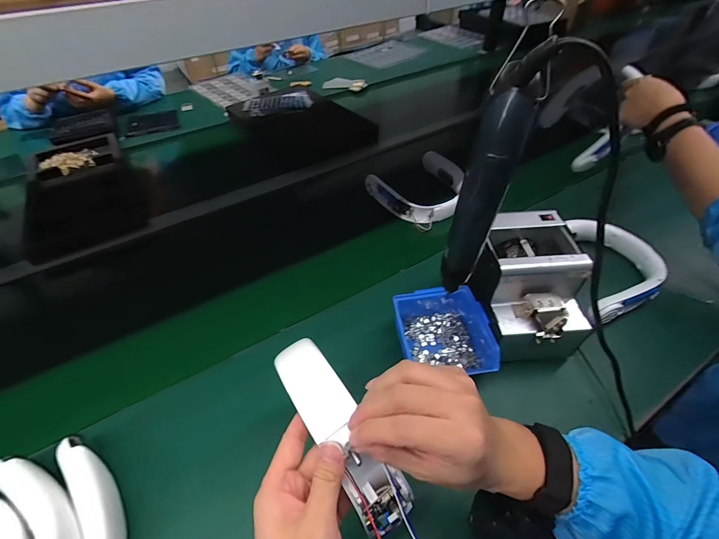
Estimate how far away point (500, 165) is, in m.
0.266
